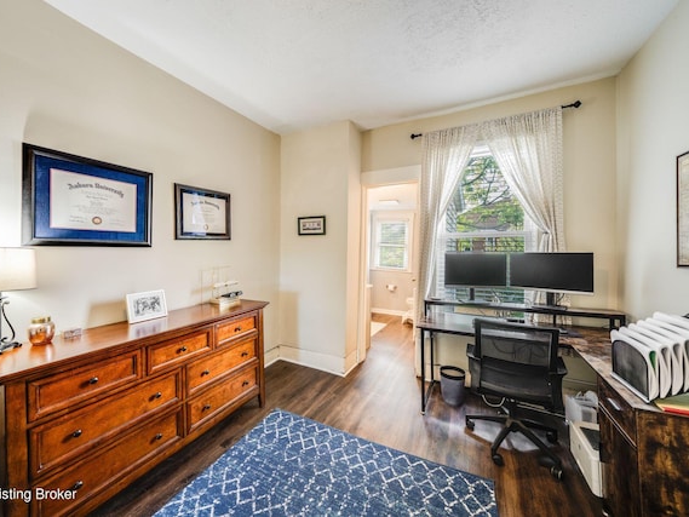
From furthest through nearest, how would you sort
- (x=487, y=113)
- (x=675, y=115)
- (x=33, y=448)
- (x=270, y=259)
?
1. (x=270, y=259)
2. (x=487, y=113)
3. (x=675, y=115)
4. (x=33, y=448)

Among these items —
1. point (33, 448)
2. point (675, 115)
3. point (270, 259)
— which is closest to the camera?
point (33, 448)

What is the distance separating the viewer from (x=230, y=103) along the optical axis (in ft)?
8.94

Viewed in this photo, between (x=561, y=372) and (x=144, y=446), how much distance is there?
8.87 ft

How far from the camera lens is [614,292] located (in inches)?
97.6

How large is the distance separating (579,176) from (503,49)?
1327 millimetres

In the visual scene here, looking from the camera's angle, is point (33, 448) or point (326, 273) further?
point (326, 273)

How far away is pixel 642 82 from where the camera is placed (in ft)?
6.95

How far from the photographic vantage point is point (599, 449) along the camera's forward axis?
1.59 metres

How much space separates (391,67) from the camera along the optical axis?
7.41 ft

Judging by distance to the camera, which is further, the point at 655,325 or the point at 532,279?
the point at 532,279

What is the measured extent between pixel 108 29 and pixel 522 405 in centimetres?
450

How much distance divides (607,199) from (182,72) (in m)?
3.79

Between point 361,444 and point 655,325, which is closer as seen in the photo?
point 655,325

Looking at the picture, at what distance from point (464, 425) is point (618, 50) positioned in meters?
3.13

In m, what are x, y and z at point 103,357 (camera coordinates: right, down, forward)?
(-1.31, 0.54, 1.41)

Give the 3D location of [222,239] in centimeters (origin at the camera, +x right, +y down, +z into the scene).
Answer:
(-127, -20, 274)

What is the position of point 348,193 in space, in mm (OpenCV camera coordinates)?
(27, -758, 3162)

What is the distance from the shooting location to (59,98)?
5.28 ft

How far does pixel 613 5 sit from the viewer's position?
1745 millimetres

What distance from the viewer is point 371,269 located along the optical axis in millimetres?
6591

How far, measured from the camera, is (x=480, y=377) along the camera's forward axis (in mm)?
2090

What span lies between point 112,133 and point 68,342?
143 centimetres
